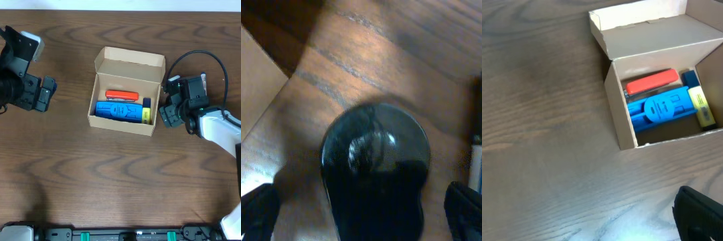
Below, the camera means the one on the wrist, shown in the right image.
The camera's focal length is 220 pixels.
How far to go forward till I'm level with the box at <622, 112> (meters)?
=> 0.236
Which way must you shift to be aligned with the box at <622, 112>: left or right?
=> right
